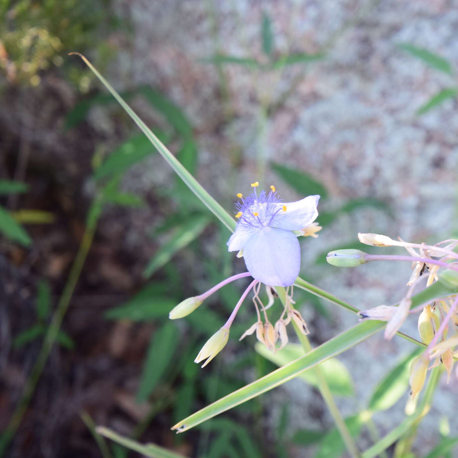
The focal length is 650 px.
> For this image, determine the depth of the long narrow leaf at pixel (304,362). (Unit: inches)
around 5.2 inches
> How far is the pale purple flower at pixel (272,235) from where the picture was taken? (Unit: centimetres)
around 14.5 centimetres
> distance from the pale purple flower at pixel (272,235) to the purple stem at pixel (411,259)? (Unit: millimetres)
around 35 millimetres
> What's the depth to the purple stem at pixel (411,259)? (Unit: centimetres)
around 12.3 centimetres
